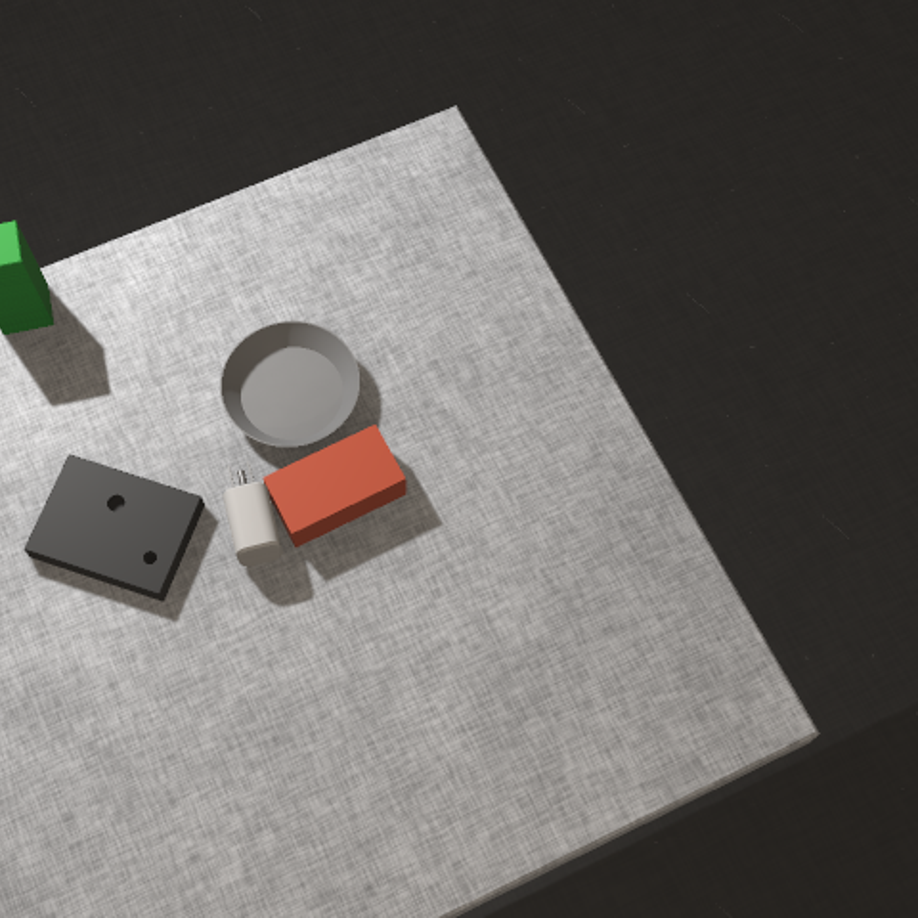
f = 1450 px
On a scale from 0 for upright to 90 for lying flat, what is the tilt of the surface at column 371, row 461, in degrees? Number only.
90
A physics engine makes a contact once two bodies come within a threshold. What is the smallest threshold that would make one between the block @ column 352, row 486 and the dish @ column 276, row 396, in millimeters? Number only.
11
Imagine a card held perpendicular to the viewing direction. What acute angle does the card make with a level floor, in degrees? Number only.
23
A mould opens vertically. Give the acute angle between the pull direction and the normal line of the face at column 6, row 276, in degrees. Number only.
90
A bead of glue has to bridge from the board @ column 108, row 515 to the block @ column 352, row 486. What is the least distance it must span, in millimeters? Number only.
41
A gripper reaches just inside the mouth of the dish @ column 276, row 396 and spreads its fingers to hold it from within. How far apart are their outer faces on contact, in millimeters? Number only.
91
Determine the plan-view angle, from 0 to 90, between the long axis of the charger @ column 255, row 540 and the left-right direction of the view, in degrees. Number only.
75
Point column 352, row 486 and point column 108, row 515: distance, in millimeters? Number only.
158
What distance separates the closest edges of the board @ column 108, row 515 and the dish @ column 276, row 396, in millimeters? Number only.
50
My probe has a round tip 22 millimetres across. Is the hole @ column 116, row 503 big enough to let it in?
no
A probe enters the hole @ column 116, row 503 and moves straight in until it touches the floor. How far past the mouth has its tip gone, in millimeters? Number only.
7
